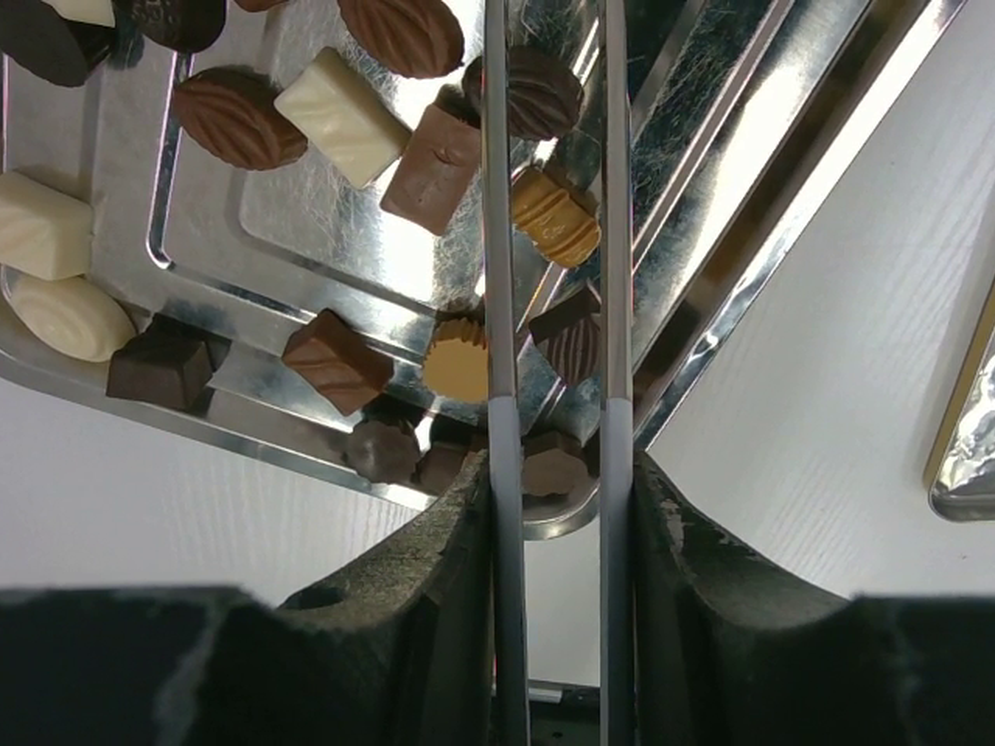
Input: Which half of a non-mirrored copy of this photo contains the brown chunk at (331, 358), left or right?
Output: left
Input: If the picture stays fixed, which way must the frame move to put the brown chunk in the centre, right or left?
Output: left
